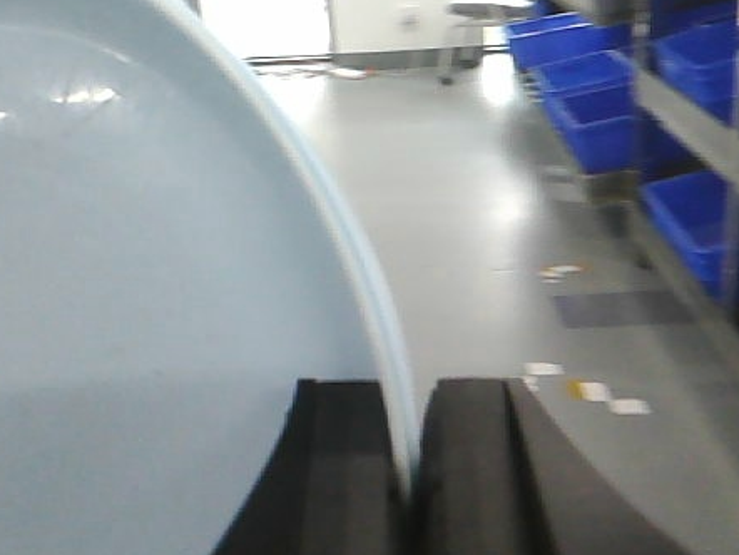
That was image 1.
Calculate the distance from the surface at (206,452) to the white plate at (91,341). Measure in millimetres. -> 28
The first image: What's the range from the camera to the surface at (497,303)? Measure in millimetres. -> 2265
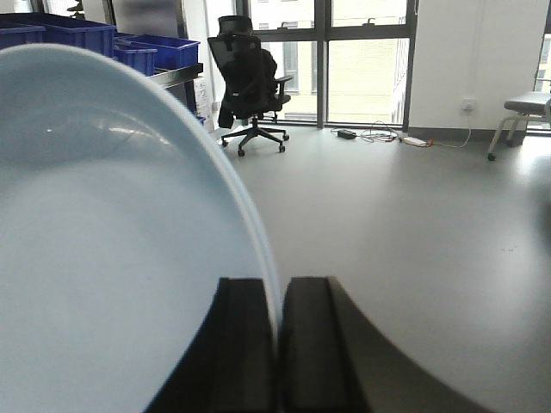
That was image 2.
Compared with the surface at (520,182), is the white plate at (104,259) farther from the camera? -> no
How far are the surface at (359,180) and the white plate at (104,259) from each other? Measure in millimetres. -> 2888
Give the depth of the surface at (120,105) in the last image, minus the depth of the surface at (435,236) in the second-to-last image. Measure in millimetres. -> -2536
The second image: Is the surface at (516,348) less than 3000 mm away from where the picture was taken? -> yes
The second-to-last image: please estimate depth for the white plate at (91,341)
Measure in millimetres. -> 147
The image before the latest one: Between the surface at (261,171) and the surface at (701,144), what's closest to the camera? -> surface at (261,171)
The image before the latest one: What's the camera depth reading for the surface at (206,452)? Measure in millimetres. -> 142
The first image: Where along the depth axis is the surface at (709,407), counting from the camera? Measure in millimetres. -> 1794
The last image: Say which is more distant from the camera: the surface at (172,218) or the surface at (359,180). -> surface at (359,180)
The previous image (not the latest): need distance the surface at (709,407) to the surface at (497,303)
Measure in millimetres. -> 642
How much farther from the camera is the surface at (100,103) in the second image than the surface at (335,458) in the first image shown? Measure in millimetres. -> 55
